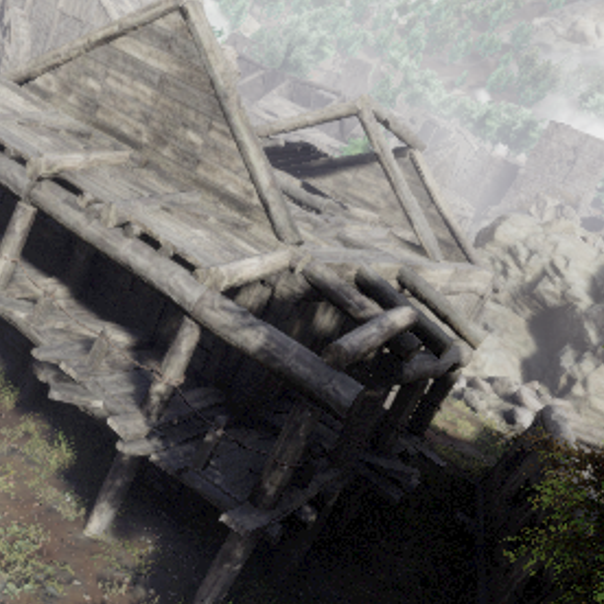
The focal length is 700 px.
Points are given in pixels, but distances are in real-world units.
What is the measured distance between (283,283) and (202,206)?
223cm

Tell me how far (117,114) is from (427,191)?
14081mm

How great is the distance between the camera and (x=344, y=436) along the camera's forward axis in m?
12.4

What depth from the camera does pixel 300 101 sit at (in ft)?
226

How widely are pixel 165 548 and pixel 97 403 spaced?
3.12m

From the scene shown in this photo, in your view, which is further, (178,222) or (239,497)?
(178,222)

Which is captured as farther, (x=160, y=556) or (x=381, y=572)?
(x=381, y=572)

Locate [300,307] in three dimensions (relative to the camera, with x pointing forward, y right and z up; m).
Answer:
(13.42, -0.11, -0.14)

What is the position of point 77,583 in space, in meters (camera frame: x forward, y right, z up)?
(10.52, -3.61, -4.57)

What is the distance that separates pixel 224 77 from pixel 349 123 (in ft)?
216

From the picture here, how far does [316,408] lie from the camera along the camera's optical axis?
405 inches

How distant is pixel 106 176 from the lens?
1306cm

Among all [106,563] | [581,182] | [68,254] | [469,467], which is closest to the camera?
[106,563]

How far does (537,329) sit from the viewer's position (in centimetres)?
3401

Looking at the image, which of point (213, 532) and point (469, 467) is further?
point (469, 467)

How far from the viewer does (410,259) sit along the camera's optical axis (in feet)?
61.3

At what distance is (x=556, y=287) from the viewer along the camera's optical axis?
1318 inches

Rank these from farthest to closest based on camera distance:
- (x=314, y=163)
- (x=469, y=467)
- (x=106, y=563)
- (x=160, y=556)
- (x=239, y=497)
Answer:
1. (x=314, y=163)
2. (x=469, y=467)
3. (x=160, y=556)
4. (x=106, y=563)
5. (x=239, y=497)

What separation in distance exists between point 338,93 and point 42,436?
1863 inches

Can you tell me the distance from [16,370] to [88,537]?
5257mm

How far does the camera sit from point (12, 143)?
42.3 feet

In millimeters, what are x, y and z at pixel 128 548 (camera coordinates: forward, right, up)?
(11797, -3088, -4399)

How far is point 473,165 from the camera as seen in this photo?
76605 mm
